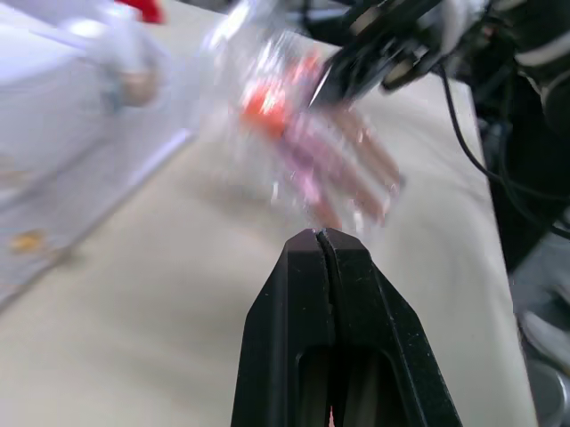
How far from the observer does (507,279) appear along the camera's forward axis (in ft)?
0.981

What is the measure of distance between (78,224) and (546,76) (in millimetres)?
366

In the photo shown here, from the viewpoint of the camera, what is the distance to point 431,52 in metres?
0.220

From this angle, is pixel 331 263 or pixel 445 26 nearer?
pixel 331 263

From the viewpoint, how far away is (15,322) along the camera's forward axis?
0.204 meters

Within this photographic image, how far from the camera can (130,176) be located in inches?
10.83

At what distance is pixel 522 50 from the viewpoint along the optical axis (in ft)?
0.860

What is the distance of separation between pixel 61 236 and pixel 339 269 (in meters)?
0.212

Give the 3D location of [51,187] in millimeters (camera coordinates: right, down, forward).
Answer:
(-134, -14, 197)

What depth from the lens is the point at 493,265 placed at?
30.9 cm

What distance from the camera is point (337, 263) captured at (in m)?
0.070

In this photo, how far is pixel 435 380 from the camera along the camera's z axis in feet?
0.182

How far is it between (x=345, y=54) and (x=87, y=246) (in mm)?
215

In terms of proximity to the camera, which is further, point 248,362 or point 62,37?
point 62,37

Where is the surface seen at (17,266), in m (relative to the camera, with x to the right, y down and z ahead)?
(-0.151, 0.031, 0.193)

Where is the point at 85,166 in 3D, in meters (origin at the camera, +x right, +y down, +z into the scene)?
(-0.126, -0.028, 0.216)

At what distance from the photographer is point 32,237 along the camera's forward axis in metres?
0.195

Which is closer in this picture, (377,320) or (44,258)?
(377,320)

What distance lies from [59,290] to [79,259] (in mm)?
24

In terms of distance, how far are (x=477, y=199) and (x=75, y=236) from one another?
380 mm
